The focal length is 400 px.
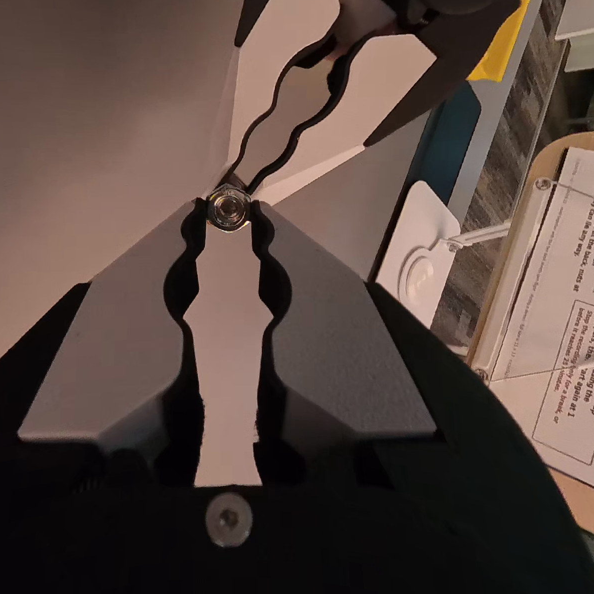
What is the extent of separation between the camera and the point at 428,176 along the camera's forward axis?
542mm

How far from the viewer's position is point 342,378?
0.252ft

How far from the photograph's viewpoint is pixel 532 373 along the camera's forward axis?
399 millimetres

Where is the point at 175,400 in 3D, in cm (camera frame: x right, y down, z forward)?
(-2.2, 1.7, 7.1)

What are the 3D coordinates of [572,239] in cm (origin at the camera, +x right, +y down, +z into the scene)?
(24.5, -5.8, 40.9)

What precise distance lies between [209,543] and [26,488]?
0.090 feet

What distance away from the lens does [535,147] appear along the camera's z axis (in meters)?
2.937

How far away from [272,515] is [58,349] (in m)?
0.049

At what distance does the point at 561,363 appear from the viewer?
397 millimetres

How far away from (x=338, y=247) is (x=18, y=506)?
0.404 m

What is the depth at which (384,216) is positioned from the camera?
49.0 cm

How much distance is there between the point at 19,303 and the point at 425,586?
0.845 ft

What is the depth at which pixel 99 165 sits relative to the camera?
0.788 feet

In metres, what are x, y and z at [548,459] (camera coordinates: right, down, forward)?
(0.198, 0.125, 0.390)

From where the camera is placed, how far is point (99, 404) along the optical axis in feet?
0.218

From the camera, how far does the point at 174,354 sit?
7.6 centimetres

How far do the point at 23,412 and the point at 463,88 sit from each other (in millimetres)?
633
